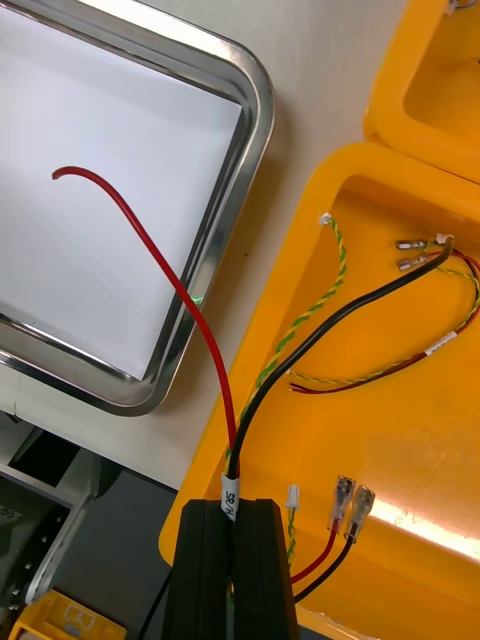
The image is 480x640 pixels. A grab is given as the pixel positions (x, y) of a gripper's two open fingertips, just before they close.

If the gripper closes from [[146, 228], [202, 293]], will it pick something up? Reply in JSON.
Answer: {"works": false, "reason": "too_narrow"}

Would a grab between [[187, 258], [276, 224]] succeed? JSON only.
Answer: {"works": false, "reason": "misses"}

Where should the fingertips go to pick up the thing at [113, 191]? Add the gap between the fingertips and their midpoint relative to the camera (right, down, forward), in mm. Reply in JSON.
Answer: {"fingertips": [[136, 250], [165, 208]], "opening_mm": 33, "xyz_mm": [-51, -56, 247]}

